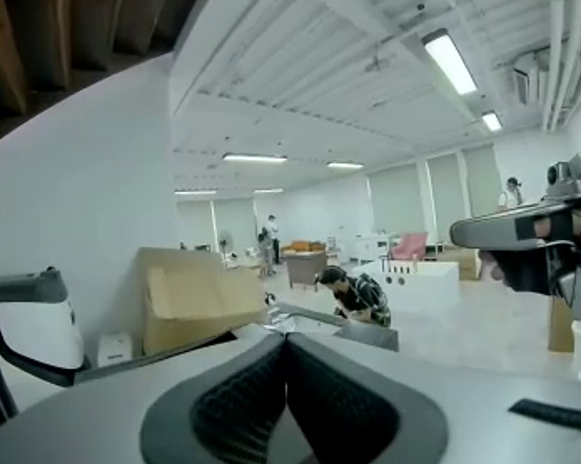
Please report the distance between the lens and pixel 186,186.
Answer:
Its depth is about 484.0 cm.
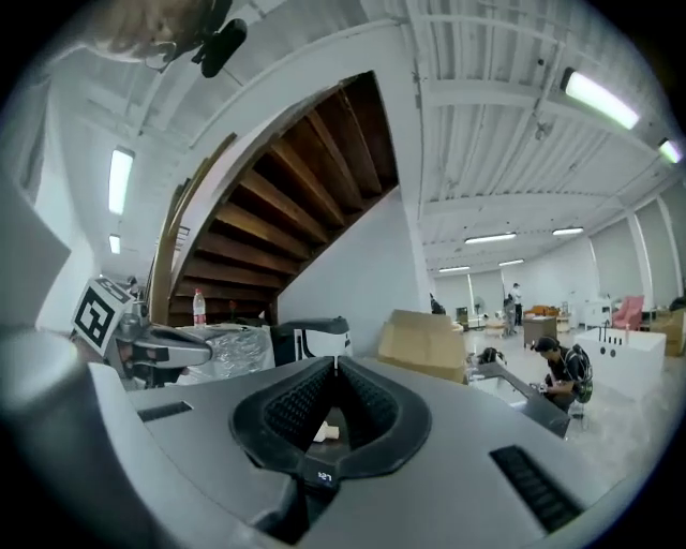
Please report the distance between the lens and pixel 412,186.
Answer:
Its depth is about 147.6 cm.
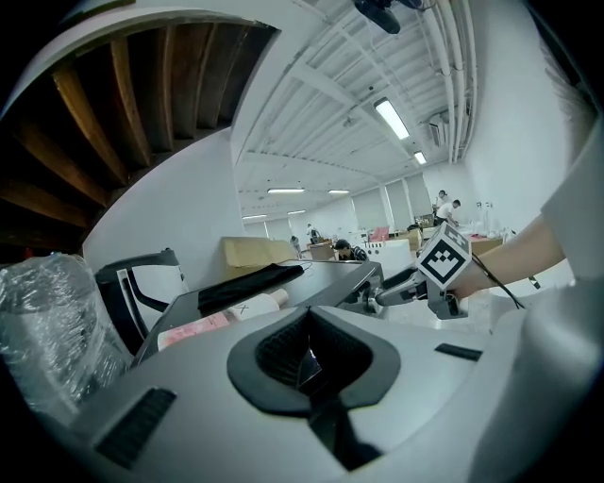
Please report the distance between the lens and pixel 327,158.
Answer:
Its depth is about 307.1 cm.
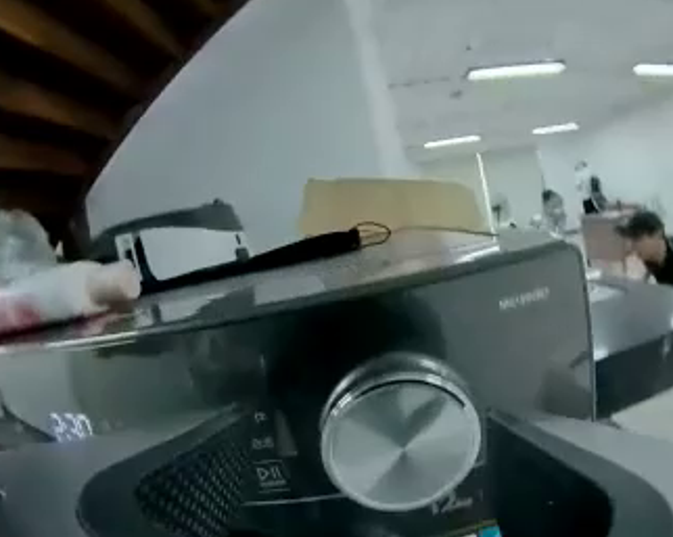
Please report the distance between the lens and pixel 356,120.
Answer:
Its depth is about 149.3 cm.
